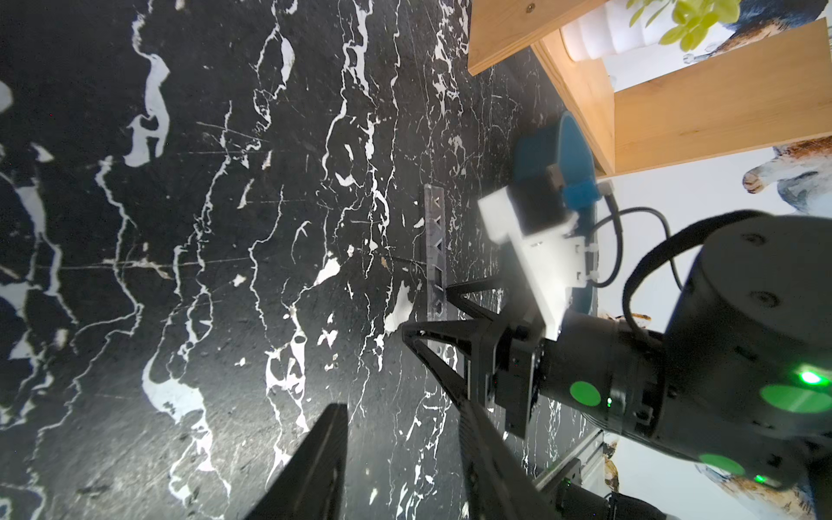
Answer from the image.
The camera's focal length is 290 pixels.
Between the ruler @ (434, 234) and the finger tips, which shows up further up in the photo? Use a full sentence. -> The ruler @ (434, 234) is further up in the photo.
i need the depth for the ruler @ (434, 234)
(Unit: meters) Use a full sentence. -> The camera sees the ruler @ (434, 234) at a depth of 0.277 metres.
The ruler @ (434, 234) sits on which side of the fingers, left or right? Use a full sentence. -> Horizontally, the ruler @ (434, 234) is offset from the gripper to the right.
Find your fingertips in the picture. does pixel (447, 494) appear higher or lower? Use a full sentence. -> In the picture, pixel (447, 494) appears lower than the fingertips.
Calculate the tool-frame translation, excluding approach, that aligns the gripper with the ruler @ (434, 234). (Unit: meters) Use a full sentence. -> The sideways and vertical offset from the gripper's axis to the ruler @ (434, 234) is 0.027 metres to the right and 0.021 metres down.
